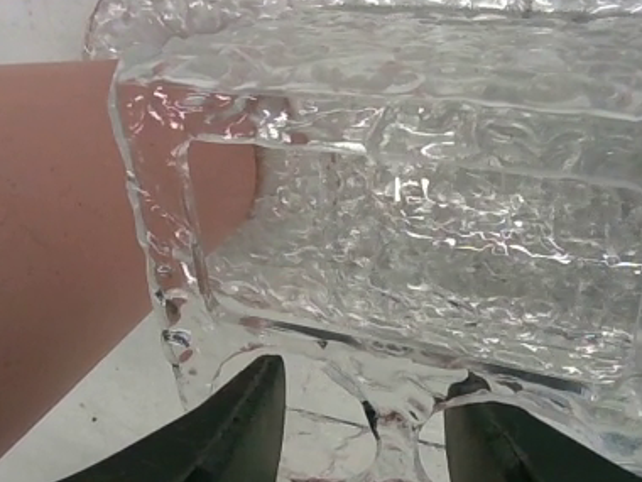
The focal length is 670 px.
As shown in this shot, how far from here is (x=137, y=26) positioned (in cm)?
21.2

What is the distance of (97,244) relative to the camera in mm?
140

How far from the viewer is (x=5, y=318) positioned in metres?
0.117

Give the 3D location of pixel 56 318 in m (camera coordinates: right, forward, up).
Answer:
(-0.050, 0.129, -0.015)

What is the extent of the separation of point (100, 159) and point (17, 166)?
0.83 inches

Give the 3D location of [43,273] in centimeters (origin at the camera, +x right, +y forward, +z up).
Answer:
(-5.1, 12.6, -0.6)

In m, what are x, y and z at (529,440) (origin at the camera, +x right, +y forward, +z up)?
(0.029, 0.089, -0.028)

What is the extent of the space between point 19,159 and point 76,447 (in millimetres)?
235

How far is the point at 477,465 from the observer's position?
0.323 feet

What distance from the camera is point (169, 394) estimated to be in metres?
0.279

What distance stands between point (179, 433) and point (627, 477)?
0.199 ft

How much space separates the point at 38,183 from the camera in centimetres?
13.1

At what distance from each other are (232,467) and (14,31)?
0.196m

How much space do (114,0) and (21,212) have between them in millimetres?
111

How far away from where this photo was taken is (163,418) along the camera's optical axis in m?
0.289

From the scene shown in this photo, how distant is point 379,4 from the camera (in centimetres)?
17.7

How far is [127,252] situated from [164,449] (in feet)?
0.222

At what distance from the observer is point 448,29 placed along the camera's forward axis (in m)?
0.164
